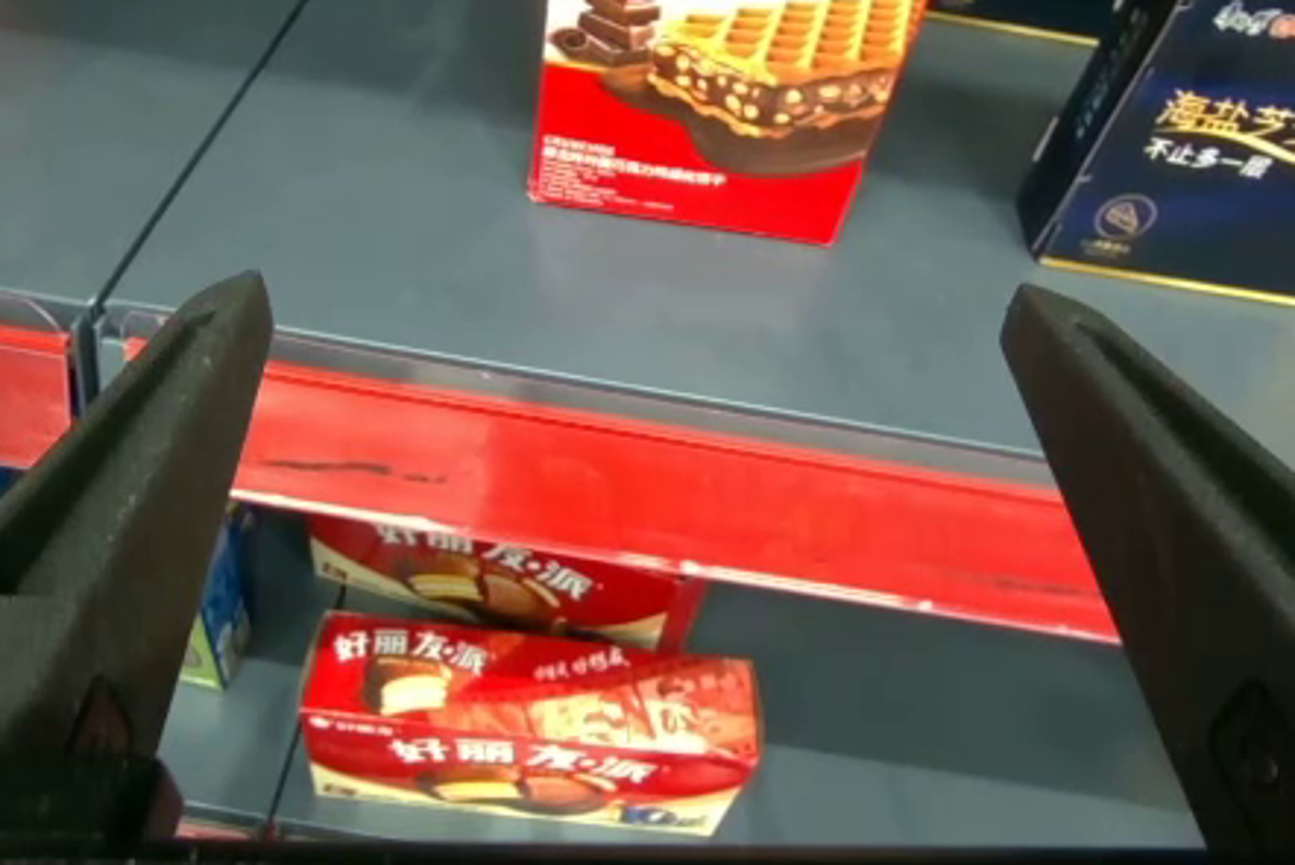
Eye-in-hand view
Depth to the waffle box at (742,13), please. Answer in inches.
roughly 10.1 inches

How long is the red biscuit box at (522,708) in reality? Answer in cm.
roughly 24.5 centimeters

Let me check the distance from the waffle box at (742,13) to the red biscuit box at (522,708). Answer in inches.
roughly 15.2 inches

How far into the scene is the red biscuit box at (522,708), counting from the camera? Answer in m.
roughly 0.506 meters

